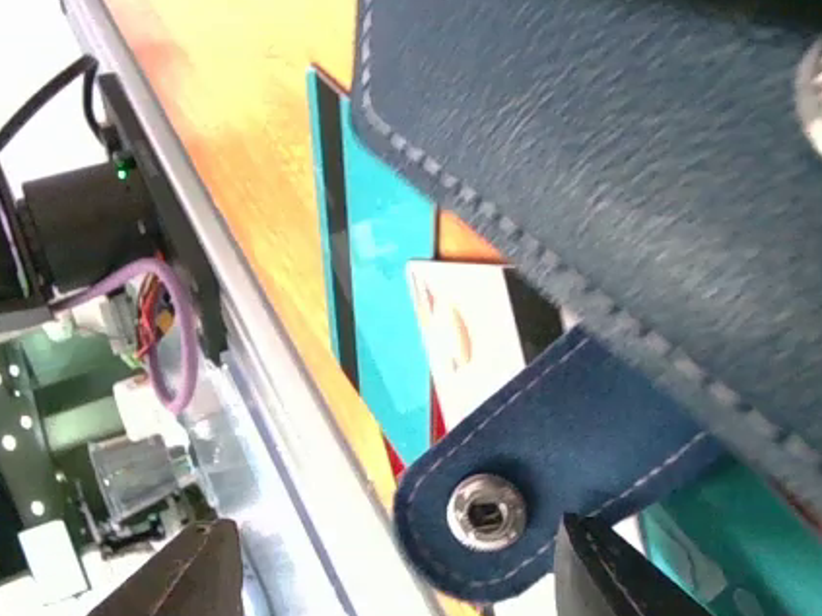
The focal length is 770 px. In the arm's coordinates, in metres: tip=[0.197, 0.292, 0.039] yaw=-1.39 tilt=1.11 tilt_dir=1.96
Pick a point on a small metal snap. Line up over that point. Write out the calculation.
Small metal snap: at (486, 513)
Going straight down, the gripper lands at: (418, 551)
Offset right in the picture ≈ 0.003 m
Offset up in the picture ≈ 0.008 m
Picture right, in the arm's axes = (cos(yaw), sin(yaw)) = (cos(-1.39), sin(-1.39)) = (0.180, -0.984)
Picture up, in the arm's axes = (-sin(yaw), cos(yaw)) = (0.984, 0.180)
Move = offset right × picture right + offset up × picture up = 0.003 × (0.180, -0.984) + 0.008 × (0.984, 0.180) = (0.008, -0.002) m
Goal = tip + move = (0.197, 0.292) + (0.008, -0.002) = (0.205, 0.290) m
Length of the move = √(0.008² + (-0.002)²) = 0.008 m
Lined up to begin with (within 0.02 m)? 0.008 < 0.02, so yes
